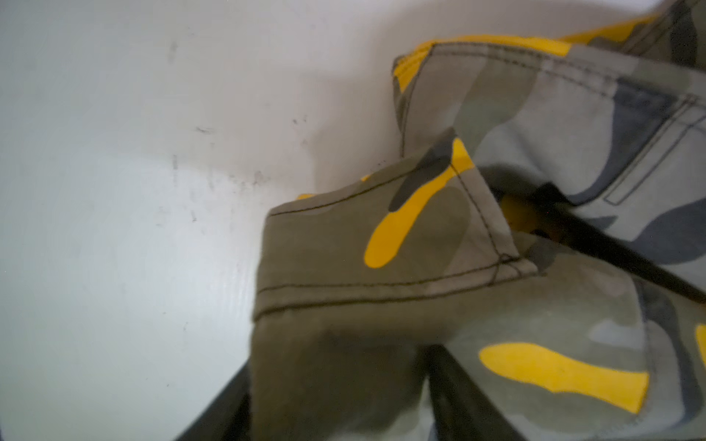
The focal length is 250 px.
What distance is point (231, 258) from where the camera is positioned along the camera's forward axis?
17.8 centimetres

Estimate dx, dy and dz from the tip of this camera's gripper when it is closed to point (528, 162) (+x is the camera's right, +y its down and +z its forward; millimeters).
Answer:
(76, -74, 11)

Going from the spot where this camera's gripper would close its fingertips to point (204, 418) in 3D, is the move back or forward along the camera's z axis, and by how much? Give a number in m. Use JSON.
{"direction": "back", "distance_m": 0.041}

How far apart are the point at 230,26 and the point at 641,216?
0.706ft

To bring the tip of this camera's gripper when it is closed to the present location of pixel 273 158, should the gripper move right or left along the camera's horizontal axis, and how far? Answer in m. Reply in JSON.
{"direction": "left", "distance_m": 0.050}

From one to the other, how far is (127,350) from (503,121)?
29.1cm

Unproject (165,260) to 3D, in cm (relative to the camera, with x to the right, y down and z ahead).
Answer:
(-13.5, 2.7, 17.8)

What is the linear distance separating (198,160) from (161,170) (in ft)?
0.086

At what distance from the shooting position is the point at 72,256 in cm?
17.6

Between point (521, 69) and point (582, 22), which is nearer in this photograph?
point (521, 69)

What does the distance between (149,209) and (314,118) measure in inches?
5.06

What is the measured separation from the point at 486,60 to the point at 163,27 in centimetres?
17.7

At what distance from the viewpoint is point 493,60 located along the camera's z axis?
3.78 inches

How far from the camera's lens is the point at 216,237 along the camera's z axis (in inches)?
6.86

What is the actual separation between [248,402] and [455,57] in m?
0.132

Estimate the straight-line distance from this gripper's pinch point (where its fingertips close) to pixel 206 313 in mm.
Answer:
146

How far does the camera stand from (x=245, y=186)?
0.166m

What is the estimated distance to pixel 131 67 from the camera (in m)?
0.149

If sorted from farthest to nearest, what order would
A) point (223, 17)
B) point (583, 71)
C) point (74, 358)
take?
point (74, 358), point (223, 17), point (583, 71)

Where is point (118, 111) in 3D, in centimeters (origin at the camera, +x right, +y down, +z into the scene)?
(-14.7, -6.4, 15.4)

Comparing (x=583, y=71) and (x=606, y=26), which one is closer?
(x=583, y=71)

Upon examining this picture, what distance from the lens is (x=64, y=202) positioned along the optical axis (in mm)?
167

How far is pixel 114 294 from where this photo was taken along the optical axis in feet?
0.602

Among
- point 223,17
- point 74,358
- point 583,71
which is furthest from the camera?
point 74,358

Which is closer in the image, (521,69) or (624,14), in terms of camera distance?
(521,69)

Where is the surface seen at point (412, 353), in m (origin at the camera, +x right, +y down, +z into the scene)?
(0.018, 0.037, 0.073)

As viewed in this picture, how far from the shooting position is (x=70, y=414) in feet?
0.686
